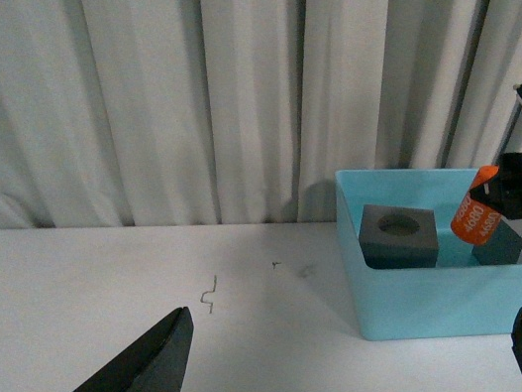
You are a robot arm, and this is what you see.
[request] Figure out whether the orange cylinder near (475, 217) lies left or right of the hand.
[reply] Right.
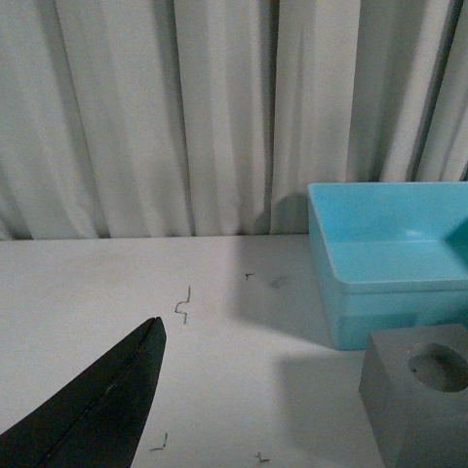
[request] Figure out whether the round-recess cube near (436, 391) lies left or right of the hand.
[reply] Right.
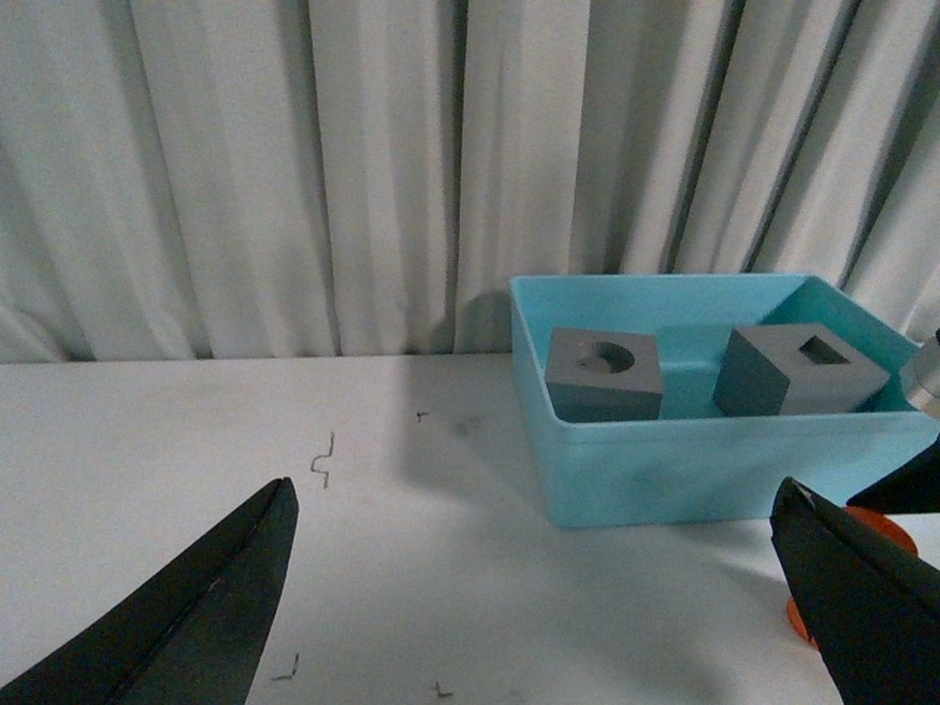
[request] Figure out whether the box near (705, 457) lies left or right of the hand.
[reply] Right.
